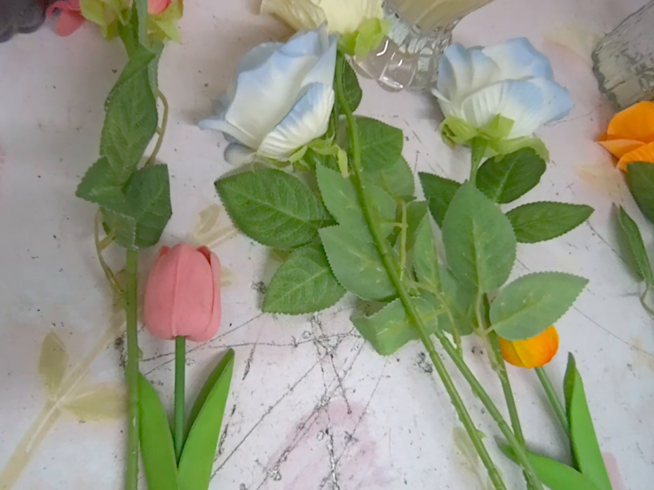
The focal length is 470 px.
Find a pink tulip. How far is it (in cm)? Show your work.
Location: (183, 294)
Edges: (179, 337), (189, 245)
Size in the image = sqrt((189 - 179)^2 + (337 - 245)^2) = 93 px
Physical size ≈ 4.0 cm
Depth = focal length * physical size / size in the image = 470 * 4.0 / 93 = 20.2 cm
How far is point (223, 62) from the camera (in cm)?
28.5
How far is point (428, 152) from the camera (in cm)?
32.7
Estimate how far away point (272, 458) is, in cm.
24.4
